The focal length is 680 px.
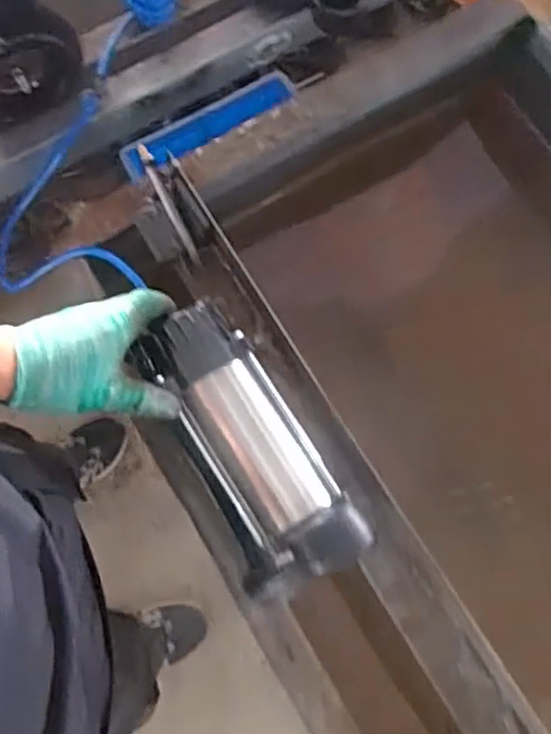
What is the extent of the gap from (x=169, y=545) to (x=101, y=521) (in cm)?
15.0

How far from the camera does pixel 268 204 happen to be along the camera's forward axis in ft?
2.595

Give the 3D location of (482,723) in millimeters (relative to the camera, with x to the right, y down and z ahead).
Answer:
(164, 288, 585)

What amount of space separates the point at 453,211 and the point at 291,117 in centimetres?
56.0

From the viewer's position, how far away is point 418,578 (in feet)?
1.966

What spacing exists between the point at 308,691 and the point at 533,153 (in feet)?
2.835

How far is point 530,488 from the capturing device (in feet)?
2.701

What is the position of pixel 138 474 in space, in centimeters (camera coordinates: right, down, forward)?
(-28.8, 22.1, 139.2)

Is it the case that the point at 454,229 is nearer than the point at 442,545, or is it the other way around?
the point at 442,545

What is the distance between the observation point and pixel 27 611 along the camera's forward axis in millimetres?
371

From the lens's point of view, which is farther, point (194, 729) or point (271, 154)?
point (194, 729)

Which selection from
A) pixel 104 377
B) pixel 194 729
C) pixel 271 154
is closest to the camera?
pixel 104 377

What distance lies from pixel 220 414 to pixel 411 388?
73.7 cm

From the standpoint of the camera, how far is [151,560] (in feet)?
4.526

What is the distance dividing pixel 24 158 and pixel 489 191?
773 mm

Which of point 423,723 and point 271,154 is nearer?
point 271,154

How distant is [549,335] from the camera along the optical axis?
1.153 meters

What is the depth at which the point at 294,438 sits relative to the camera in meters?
0.550

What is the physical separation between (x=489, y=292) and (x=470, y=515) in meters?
0.485

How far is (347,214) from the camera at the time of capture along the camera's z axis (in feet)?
3.913

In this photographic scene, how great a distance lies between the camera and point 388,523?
580 mm

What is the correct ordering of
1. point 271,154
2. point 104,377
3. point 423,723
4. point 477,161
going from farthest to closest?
point 477,161
point 423,723
point 271,154
point 104,377

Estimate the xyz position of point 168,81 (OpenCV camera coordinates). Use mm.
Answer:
(-114, -296, 690)
